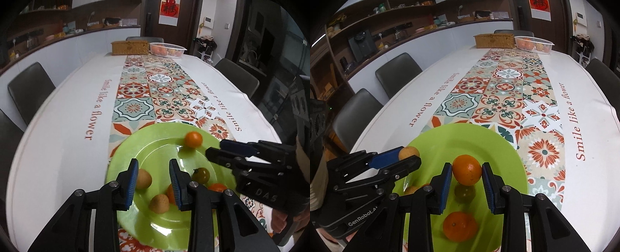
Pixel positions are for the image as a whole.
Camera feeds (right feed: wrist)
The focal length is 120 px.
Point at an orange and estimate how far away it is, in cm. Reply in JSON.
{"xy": [466, 169], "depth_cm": 11.1}
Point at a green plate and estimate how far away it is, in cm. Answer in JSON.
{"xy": [457, 140], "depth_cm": 20.0}
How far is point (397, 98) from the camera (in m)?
0.41
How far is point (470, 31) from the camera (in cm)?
122.7
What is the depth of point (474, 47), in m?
0.70
